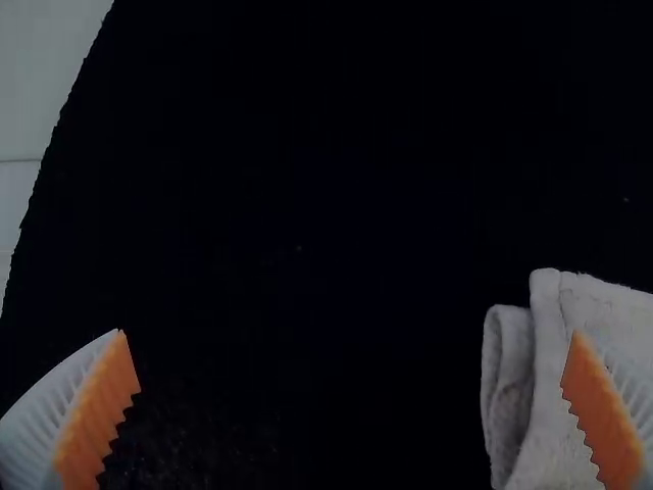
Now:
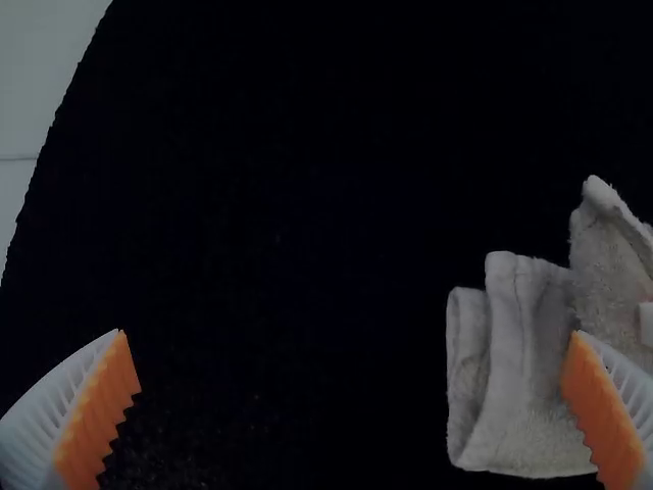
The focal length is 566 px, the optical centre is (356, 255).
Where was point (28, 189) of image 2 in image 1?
[32, 193]
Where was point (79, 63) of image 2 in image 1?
[84, 59]
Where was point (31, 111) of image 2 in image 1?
[34, 110]
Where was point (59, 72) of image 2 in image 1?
[64, 69]
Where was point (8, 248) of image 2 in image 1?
[12, 256]
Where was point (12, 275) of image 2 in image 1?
[16, 284]
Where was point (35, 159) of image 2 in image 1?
[39, 161]
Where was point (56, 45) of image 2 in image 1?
[61, 40]
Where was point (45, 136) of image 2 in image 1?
[50, 136]
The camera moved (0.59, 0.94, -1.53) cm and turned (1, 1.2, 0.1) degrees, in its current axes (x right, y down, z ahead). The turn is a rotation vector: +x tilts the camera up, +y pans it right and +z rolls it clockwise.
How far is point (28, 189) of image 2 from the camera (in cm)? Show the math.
Match in image 1: (32, 193)
Lens distortion: too large to triangulate
Depth by eye: about 28.1 cm
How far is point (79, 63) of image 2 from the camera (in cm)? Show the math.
Match in image 1: (84, 59)
Lens distortion: too large to triangulate
Depth by eye: about 32.1 cm
